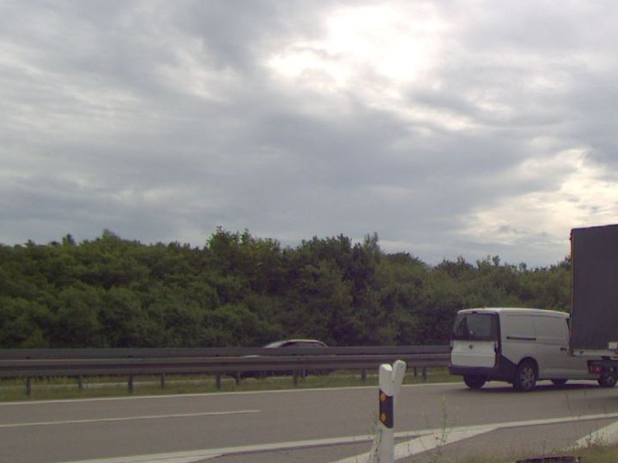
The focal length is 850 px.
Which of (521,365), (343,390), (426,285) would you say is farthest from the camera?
(426,285)

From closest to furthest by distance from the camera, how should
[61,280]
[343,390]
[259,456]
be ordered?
[259,456] → [343,390] → [61,280]

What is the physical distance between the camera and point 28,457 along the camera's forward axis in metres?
8.55

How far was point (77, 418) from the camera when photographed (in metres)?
12.0

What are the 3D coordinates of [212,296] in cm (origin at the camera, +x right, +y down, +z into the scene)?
(-448, 296, 4140)

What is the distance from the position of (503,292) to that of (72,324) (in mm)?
23749

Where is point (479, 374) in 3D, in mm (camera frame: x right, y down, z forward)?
(3702, 2969, 18072)

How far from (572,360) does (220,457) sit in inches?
336

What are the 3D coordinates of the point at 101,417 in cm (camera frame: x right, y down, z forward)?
(-281, 248, 1206)

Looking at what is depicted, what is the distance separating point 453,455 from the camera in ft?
26.1

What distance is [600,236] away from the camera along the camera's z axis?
14.3 m

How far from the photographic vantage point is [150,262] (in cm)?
4282

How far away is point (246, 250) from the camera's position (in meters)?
46.0

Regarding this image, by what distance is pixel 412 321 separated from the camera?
18.8 meters

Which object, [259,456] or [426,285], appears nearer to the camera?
[259,456]

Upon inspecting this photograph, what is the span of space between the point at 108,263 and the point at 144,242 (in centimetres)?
365

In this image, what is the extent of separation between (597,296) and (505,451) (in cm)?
676

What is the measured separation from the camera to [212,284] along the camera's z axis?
41.6 meters

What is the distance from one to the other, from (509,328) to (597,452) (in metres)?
8.27

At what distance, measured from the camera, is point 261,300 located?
42.7 metres

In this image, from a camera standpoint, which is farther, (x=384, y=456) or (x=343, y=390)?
(x=343, y=390)

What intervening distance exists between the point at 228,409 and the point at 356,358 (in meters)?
8.32

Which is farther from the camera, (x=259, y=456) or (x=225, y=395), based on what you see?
(x=225, y=395)
